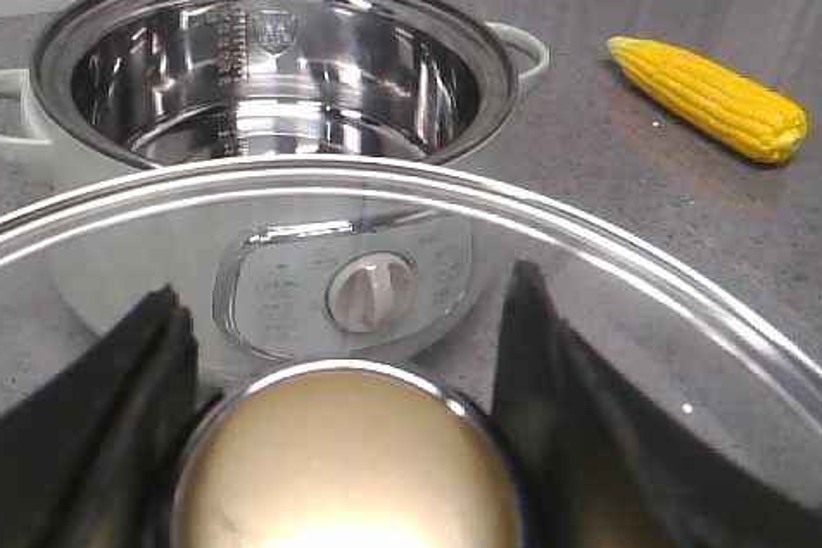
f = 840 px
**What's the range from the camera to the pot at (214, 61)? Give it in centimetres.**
51.2 centimetres.

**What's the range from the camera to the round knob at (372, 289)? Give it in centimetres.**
34.7 centimetres.

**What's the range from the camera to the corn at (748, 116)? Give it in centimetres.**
61.1 centimetres.

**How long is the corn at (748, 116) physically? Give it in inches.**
7.0 inches.

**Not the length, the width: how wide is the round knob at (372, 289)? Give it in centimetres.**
3.8 centimetres.

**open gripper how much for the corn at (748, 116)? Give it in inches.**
1.9 inches.

